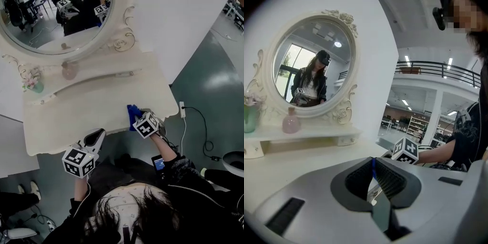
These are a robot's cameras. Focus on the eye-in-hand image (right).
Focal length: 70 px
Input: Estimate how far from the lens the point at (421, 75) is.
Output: 6.0 ft
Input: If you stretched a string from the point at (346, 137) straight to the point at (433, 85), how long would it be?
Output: 9.6 ft
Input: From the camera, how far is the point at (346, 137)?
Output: 1.5 ft
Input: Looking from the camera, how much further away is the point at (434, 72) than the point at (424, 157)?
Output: 4.9 ft
